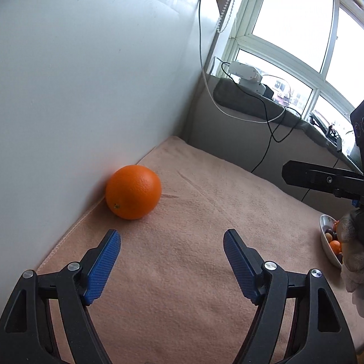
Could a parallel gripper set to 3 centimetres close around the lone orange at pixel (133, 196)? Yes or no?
No
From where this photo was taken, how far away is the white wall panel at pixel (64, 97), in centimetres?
About 8.9 centimetres
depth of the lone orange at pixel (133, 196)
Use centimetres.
About 18.7 centimetres
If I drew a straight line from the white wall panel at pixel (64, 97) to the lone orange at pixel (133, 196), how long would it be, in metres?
About 0.125 metres
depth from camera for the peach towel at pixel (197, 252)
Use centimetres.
About 19.7 centimetres
